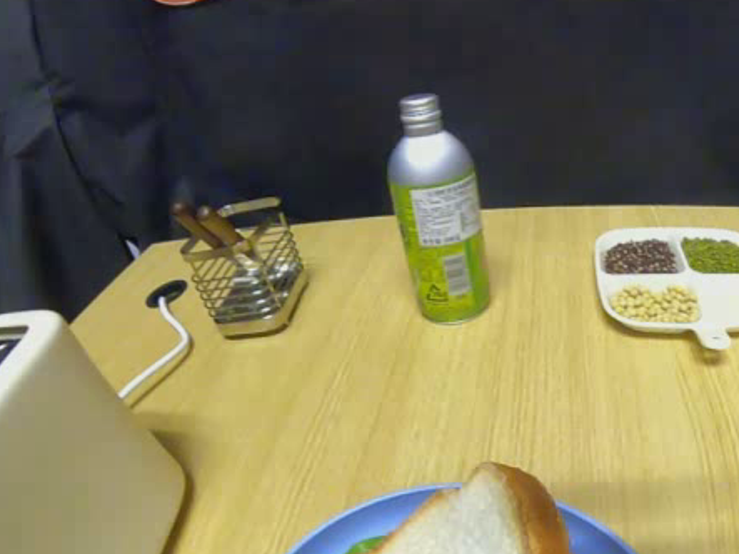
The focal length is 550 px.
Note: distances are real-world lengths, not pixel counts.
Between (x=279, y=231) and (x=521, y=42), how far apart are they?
36.2 centimetres

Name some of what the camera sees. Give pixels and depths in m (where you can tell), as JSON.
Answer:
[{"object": "green bottle", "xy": [439, 216], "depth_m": 0.394}, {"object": "wooden table", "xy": [716, 453], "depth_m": 0.258}, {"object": "white cord", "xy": [180, 347]}, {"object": "white toaster", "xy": [15, 511]}, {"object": "wire basket", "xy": [246, 269]}]

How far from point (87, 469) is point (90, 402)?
0.040 m

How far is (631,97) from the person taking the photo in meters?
0.557

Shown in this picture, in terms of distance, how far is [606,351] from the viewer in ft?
1.220

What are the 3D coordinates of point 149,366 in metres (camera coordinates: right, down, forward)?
(-0.215, 0.086, 0.488)

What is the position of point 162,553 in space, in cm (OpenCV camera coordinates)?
(-14.4, 18.3, 28.5)

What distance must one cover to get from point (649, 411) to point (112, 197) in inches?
37.57

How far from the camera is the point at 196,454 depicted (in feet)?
1.190

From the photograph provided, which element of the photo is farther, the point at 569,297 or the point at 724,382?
the point at 569,297

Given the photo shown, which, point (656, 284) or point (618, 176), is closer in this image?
point (656, 284)

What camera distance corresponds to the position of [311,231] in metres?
0.705

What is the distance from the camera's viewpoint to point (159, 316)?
0.580 m

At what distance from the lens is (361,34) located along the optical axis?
632 mm

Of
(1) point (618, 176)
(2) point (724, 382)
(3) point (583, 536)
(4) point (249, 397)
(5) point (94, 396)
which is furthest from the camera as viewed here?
(1) point (618, 176)

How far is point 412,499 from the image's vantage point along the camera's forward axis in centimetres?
25.9

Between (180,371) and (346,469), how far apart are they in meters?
0.217

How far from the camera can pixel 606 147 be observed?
0.603m
